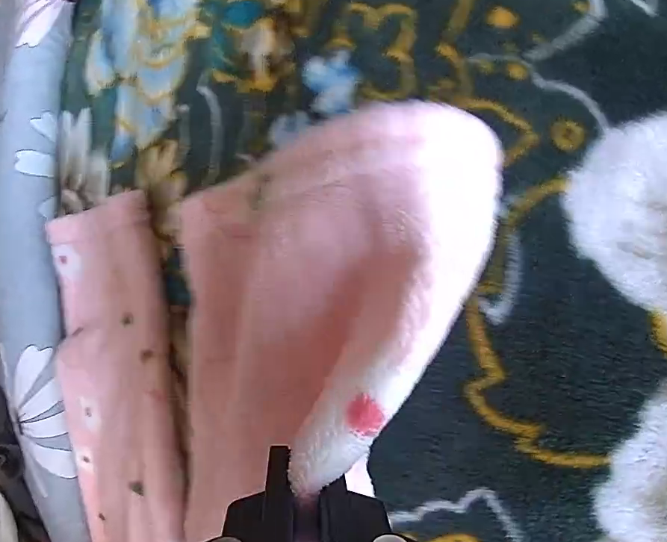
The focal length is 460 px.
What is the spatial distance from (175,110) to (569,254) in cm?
21.0

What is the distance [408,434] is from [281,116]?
126mm

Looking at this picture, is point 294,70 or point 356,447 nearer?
point 356,447

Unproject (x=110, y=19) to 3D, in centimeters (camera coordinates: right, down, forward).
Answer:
(-16.9, -20.9, 29.6)

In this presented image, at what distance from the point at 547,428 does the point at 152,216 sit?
9.10 inches

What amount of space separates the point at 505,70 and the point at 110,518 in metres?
0.42

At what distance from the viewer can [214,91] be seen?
207 millimetres

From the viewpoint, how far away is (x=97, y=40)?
0.31m

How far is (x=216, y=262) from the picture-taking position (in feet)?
0.57

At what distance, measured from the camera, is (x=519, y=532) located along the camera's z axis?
112mm

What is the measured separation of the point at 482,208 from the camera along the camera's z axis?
0.361 ft

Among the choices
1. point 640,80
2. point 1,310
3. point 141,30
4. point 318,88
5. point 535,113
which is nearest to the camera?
point 640,80

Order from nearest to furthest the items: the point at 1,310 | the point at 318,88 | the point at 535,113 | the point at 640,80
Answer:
the point at 640,80 → the point at 535,113 → the point at 318,88 → the point at 1,310

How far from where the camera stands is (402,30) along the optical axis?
0.13m

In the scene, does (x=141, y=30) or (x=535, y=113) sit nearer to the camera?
(x=535, y=113)

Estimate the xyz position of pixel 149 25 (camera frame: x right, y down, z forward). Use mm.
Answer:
(-113, -164, 250)

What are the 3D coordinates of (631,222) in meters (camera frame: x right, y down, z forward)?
(0.072, -0.014, 0.093)

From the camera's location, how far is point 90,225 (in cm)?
28.4

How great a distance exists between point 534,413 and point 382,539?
0.06 metres

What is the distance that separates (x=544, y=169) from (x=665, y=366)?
58 mm

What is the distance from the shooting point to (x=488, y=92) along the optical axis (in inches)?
4.58

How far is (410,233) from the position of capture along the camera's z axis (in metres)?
0.11

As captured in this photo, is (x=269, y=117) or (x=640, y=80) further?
(x=269, y=117)
